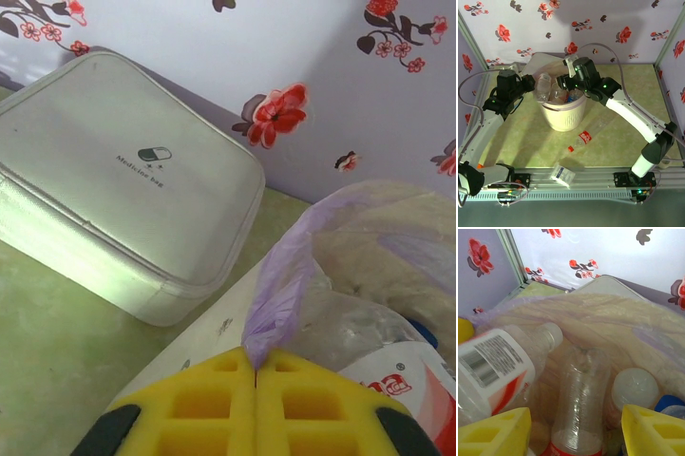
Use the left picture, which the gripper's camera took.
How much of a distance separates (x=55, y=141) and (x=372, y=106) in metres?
0.405

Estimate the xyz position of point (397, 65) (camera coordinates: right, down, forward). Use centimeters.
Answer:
(21.7, -20.7, 46.1)

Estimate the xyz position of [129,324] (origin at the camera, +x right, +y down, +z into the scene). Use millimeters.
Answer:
(-101, 99, 391)

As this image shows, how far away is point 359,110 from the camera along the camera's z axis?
51.5 centimetres

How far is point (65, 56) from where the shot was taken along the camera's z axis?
0.449m

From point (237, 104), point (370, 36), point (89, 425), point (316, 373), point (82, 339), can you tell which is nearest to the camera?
point (316, 373)

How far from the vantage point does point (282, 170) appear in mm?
611

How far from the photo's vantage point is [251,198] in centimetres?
44.0

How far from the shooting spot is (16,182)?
1.026 ft

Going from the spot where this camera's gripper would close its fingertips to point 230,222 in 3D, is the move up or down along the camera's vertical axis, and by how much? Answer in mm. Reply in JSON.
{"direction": "up", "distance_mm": 35}

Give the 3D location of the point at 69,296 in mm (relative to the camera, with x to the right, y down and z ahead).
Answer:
(-155, 68, 375)

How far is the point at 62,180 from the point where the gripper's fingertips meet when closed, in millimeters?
290

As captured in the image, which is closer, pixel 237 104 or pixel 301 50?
pixel 301 50

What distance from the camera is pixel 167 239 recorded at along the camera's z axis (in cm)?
35.5

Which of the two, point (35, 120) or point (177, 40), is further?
point (177, 40)

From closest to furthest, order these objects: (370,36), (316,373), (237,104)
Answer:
(316,373) → (370,36) → (237,104)

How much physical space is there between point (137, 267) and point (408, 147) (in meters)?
0.468

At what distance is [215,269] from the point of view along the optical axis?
36.5 cm

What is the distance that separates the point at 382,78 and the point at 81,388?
1.622ft

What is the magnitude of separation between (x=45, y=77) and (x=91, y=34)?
8.8 centimetres

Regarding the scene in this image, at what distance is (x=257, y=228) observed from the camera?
556mm

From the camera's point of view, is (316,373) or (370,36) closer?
(316,373)

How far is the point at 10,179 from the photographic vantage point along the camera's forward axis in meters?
0.312

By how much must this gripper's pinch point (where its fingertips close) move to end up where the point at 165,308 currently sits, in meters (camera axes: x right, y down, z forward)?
(-0.068, 0.048, 0.270)

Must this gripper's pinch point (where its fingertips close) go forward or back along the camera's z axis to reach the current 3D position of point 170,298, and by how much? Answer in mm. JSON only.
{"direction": "forward", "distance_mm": 253}

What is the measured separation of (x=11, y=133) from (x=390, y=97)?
0.454 meters

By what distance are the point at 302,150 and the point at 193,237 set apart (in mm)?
286
